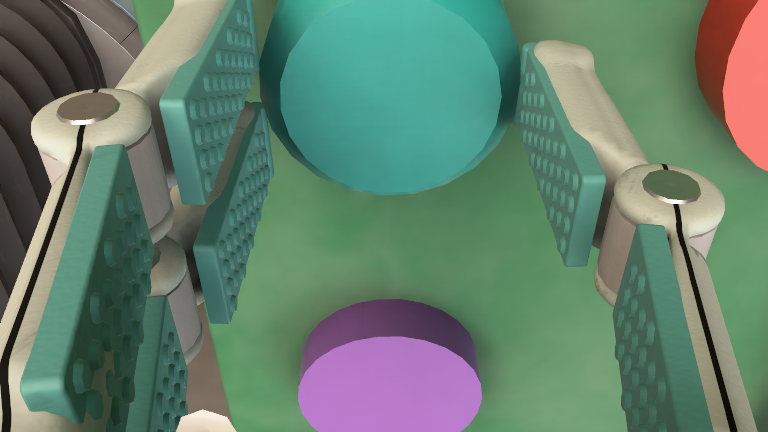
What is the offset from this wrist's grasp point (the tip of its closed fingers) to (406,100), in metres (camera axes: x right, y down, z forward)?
(0.003, -0.006, 0.007)

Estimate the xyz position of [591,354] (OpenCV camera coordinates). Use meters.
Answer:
(0.071, 0.047, 0.239)

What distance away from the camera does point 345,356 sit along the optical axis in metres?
0.215

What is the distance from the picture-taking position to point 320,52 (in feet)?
0.434

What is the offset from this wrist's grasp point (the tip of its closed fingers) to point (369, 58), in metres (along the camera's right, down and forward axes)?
(-0.004, -0.013, 0.001)

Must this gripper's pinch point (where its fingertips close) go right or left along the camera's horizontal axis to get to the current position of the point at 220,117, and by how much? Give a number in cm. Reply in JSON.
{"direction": "left", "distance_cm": 2.8}

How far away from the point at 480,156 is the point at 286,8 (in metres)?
0.050

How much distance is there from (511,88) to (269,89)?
0.049m

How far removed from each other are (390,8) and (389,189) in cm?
4.0

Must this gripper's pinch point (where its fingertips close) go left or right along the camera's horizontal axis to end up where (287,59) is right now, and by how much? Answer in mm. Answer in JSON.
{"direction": "left", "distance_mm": 20}

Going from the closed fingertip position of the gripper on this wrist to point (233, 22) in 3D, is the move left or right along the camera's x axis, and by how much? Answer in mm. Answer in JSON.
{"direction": "left", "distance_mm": 27}

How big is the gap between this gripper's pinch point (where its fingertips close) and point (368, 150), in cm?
1.5

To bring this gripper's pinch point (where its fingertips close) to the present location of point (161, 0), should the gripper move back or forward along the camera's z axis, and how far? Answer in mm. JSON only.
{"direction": "forward", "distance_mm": 32}

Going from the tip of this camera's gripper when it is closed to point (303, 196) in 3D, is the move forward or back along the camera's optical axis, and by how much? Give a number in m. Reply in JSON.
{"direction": "forward", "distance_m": 0.066}

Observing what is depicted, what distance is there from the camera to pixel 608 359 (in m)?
0.240

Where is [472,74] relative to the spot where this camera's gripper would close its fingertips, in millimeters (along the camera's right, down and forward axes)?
(16, -10, 3)

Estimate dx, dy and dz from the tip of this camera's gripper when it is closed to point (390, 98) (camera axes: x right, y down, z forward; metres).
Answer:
(0.000, -0.006, 0.006)

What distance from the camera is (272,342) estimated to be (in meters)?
0.235

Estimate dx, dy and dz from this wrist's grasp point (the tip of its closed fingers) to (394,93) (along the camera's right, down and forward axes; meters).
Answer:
(0.001, -0.007, 0.006)

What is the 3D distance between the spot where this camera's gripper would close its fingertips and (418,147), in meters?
0.015
